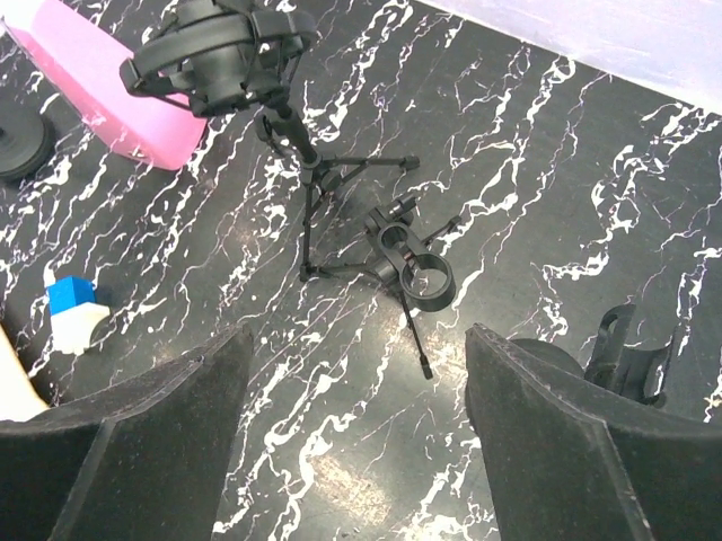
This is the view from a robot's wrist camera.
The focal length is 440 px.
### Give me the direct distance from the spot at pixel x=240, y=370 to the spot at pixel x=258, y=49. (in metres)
roughly 0.137 meters

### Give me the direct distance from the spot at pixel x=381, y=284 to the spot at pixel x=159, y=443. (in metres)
roughly 0.391 meters

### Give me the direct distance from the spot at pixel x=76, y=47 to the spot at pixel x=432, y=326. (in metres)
roughly 0.424 meters

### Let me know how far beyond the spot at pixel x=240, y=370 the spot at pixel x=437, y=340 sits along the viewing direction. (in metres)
That's about 0.310 meters.

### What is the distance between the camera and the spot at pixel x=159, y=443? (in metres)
Maybe 0.082 meters.

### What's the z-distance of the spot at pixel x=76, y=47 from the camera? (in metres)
I'd say 0.397 meters.

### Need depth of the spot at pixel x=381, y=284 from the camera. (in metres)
It's roughly 0.468 meters from the lens.

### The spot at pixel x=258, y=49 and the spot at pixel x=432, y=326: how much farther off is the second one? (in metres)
0.261 meters more distance.

